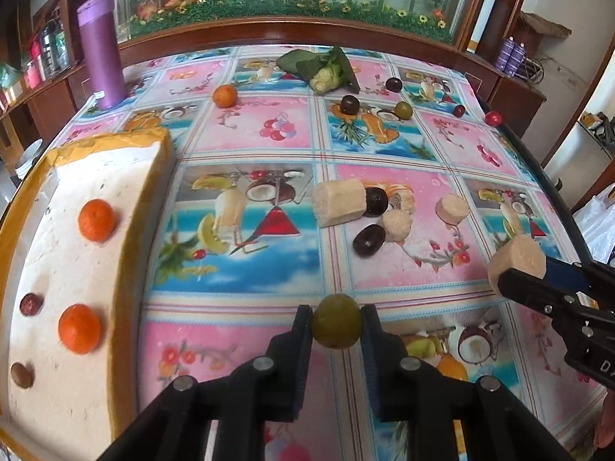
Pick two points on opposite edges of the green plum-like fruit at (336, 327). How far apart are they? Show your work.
Actual size ~ 2.5 cm
Edges: (336, 294), (336, 349)
Size in pixels = 349 - 294 = 55 px
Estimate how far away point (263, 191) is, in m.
0.21
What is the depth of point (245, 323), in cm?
15.2
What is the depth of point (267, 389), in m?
0.07
